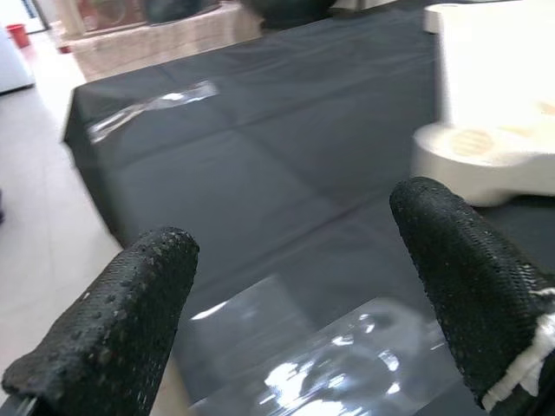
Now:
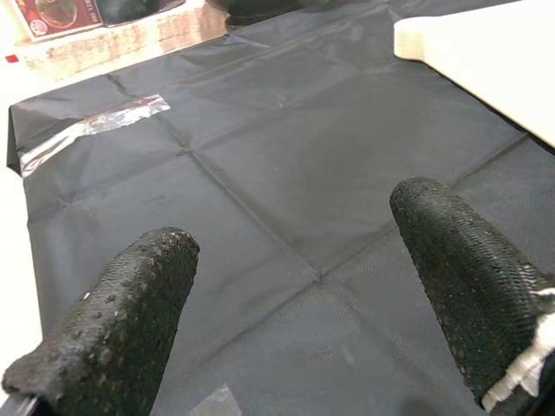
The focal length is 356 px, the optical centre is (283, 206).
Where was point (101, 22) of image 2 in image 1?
[145, 21]
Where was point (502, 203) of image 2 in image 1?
hidden
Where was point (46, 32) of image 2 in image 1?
[96, 28]
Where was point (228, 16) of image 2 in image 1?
[262, 20]
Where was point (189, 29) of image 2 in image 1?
[224, 31]
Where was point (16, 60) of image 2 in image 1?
[68, 51]
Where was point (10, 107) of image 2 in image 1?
[76, 88]
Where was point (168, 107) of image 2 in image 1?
[215, 92]
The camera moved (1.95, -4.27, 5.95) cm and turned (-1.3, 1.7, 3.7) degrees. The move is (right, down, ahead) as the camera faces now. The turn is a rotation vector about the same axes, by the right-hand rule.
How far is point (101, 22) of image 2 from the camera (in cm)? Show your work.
In image 1: (145, 21)
Lens distortion: small
Without the rotation = (145, 21) rotated by (1.3, -1.7, -3.7) degrees = (119, 18)
Disparity in x = 119 - 101 = 18 px
Pixels from centre = 119 - 283 = -164 px
Depth = (focal length * move right - pixels from centre * move ahead) / disparity = (356 * 1.95 - (-164) * 5.95) / 18 = (694.2 - (-975.8)) / 18 = 1670 / 18 = 92.8 cm
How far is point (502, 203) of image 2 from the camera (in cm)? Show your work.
In image 1: hidden, so can't triangulate
Depth ~ 26.1 cm
